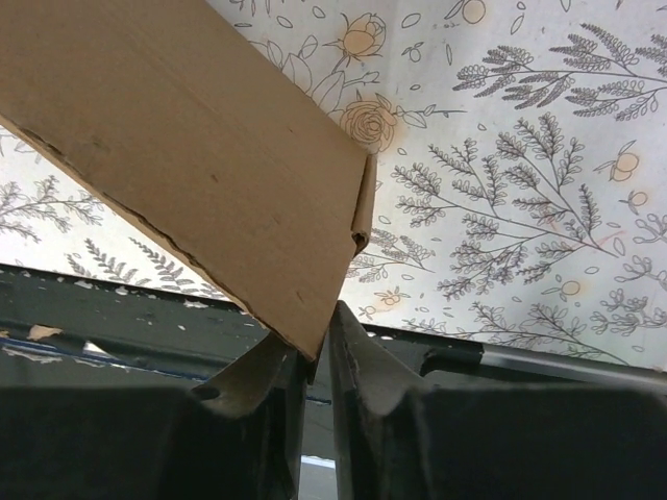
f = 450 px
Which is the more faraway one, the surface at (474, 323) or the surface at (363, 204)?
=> surface at (474, 323)
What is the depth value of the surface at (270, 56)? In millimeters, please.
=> 205
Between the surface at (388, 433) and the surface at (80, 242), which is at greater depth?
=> surface at (80, 242)
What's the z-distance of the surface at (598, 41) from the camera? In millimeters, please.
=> 189
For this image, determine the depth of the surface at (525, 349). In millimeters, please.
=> 266
